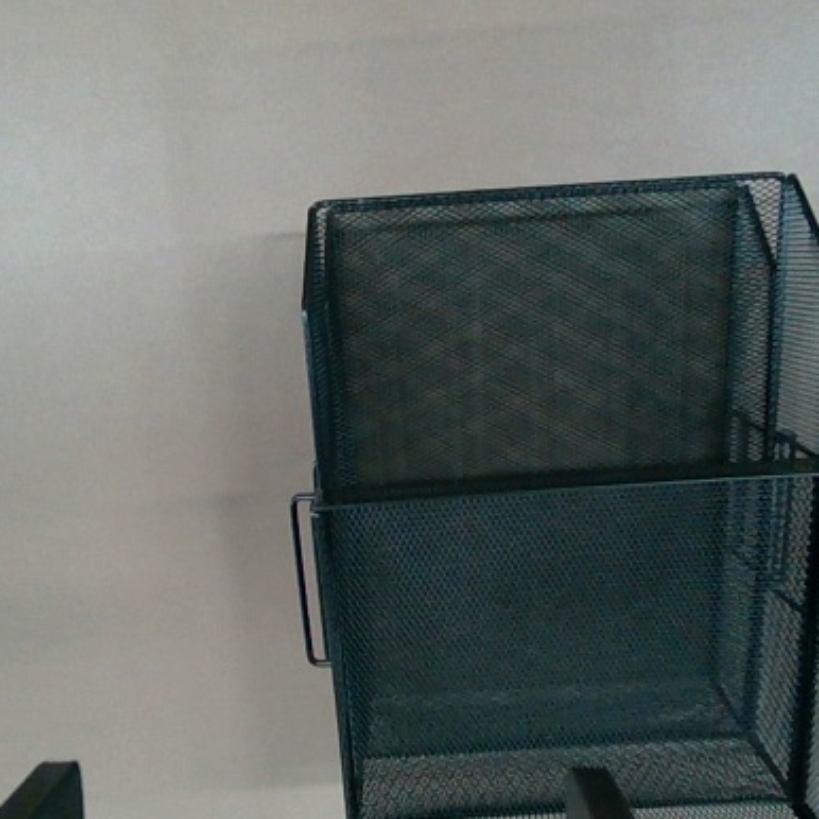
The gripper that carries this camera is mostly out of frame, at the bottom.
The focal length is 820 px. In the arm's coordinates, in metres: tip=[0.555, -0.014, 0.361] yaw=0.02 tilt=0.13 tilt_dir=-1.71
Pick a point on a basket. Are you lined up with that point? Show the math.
Basket: pixel (544, 548)
Where the gripper would land: (366, 511)
Offset right in the image ≈ 0.108 m
Offset up in the image ≈ -0.068 m
Image right, in the arm's axes = (cos(yaw), sin(yaw)) = (cos(0.02), sin(0.02)) = (1.000, 0.020)
Image up, in the arm's axes = (-sin(yaw), cos(yaw)) = (-0.020, 1.000)
Move = offset right × image right + offset up × image up = 0.108 × (1.000, 0.020) + (-0.068) × (-0.020, 1.000) = (0.109, -0.066) m
Target = tip + move = (0.555, -0.014) + (0.109, -0.066) = (0.664, -0.080) m
Length of the move = √(0.109² + (-0.066)²) = 0.127 m
Lined up (within 0.02 m)? 0.127 ≥ 0.02, so no
